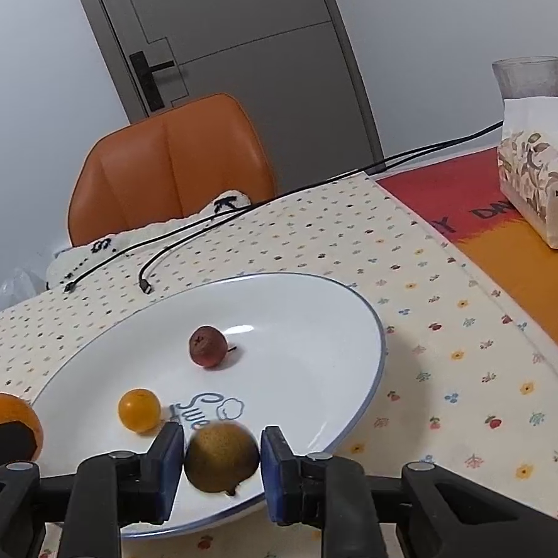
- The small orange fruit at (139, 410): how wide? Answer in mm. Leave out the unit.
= 24
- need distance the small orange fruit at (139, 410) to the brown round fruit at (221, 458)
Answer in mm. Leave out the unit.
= 139
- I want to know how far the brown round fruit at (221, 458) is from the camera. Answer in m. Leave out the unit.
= 0.124
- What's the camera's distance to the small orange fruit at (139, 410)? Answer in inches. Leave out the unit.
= 10.0
